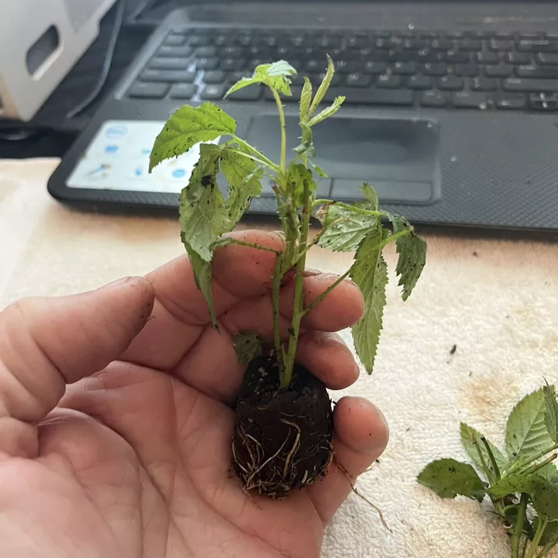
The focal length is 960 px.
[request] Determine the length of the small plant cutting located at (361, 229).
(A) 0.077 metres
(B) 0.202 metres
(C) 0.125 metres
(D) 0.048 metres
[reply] (C) 0.125 metres
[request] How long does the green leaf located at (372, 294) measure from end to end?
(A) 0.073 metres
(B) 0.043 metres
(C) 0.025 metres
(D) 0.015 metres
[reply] (B) 0.043 metres
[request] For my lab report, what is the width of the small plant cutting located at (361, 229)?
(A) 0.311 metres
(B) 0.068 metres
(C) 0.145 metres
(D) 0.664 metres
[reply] (B) 0.068 metres
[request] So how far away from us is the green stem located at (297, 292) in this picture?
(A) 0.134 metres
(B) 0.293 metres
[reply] (B) 0.293 metres
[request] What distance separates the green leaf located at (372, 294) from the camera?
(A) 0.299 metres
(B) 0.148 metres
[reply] (A) 0.299 metres
